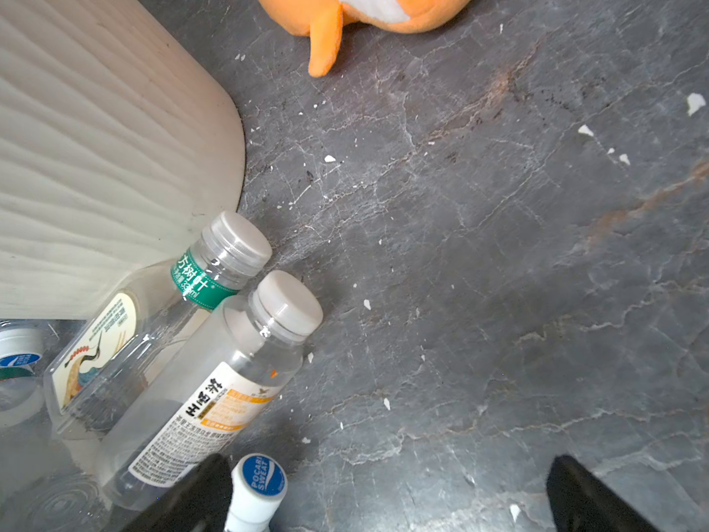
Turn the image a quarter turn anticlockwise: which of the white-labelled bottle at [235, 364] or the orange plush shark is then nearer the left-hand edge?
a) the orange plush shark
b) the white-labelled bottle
a)
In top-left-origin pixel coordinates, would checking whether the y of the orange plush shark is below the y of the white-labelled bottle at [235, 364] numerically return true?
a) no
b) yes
b)
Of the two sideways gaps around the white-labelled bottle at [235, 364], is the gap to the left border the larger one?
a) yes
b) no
b)
